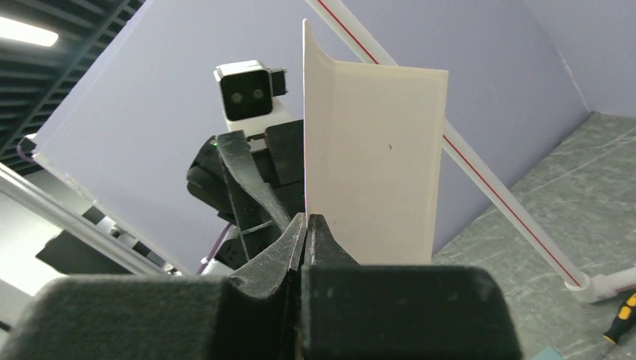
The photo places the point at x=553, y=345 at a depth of 51 centimetres.
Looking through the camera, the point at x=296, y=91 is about 73 centimetres away.
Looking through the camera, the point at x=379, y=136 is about 18 centimetres away.
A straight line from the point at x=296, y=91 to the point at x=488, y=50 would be 44 centimetres long.
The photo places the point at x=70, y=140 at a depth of 73 centimetres.
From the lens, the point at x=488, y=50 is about 72 centimetres away.
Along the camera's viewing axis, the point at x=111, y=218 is 79 centimetres out.
